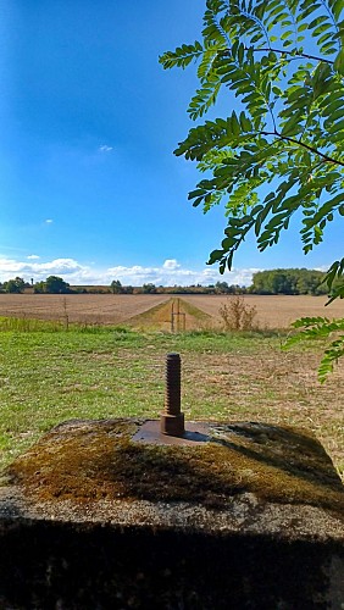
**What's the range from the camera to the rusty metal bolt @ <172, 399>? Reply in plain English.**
The distance from the camera to the rusty metal bolt @ <172, 399> is 107.3 centimetres.

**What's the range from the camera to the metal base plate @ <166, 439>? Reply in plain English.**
The distance from the camera to the metal base plate @ <166, 439> is 105.5 centimetres.

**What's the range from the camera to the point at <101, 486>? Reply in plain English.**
The distance from the camera to the point at <101, 486> is 98.6 centimetres.

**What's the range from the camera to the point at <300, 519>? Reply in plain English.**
The distance from the camera to the point at <300, 519> is 95.2 centimetres.

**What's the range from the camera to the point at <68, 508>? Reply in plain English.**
The distance from the camera to the point at <68, 508> is 96.2 centimetres.

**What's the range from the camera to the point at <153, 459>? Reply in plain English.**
The distance from the camera to the point at <153, 459> is 101.5 centimetres.

